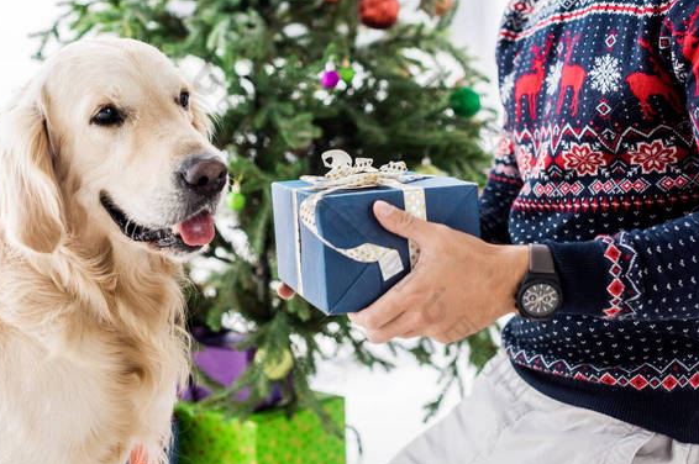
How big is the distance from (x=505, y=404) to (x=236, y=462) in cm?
111

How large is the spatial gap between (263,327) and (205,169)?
806mm

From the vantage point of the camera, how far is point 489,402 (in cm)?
114

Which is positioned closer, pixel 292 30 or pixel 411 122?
pixel 411 122

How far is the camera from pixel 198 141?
1127 mm

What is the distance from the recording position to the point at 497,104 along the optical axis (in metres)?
4.01

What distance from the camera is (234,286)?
1799 mm

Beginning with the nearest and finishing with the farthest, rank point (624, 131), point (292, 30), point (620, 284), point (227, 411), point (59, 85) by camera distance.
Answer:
point (620, 284)
point (624, 131)
point (59, 85)
point (227, 411)
point (292, 30)

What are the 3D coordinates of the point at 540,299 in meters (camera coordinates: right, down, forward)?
(0.24, 0.08, 0.77)

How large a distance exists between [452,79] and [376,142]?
0.58 meters

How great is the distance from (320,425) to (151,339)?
91 centimetres

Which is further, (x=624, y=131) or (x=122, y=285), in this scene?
(x=122, y=285)

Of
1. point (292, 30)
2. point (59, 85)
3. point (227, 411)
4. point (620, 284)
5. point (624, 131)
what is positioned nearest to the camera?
point (620, 284)

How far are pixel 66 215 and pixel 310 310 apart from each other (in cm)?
81

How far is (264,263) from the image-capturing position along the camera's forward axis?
191 centimetres

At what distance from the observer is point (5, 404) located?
3.34 feet

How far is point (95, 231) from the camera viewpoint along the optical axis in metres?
1.18

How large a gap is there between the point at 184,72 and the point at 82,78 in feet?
1.00

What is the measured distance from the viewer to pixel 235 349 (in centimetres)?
181

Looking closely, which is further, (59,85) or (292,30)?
(292,30)

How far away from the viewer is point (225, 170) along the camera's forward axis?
3.61 ft

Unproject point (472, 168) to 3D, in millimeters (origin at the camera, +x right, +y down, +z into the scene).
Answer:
(393, -204, 1997)

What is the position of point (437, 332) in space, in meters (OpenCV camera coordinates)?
(0.11, 0.13, 0.79)
